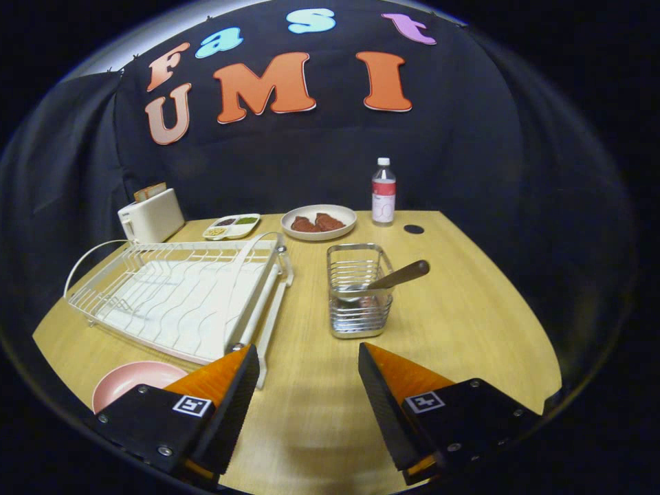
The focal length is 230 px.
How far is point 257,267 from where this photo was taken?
0.388 meters

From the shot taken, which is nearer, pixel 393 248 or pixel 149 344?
pixel 149 344

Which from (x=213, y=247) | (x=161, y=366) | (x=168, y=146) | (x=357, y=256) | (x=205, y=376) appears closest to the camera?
(x=205, y=376)

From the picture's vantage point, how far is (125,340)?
209 mm

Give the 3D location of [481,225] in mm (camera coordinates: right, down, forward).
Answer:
(572, -101, 704)

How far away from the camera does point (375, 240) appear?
493 millimetres

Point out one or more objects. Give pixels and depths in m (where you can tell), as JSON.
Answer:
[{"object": "bottle", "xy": [383, 192], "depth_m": 0.510}, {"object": "small dark disc", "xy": [414, 229], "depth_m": 0.532}, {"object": "pink plate", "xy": [134, 382]}, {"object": "rack", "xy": [183, 295], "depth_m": 0.316}, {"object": "basket", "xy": [359, 292], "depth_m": 0.219}, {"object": "toaster", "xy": [151, 214], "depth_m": 0.478}]

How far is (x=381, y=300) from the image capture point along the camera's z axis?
0.788 ft

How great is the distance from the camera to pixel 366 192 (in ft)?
2.307

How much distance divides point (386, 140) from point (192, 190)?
73.2 cm

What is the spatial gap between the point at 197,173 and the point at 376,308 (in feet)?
2.694

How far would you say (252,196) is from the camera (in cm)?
74.2

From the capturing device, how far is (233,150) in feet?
2.137

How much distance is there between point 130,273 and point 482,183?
1.077m

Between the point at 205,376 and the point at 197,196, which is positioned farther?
the point at 197,196

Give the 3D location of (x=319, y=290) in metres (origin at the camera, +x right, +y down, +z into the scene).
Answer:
(-0.016, 0.076, 0.342)

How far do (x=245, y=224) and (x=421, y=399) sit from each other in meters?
0.610

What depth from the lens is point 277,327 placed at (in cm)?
27.3
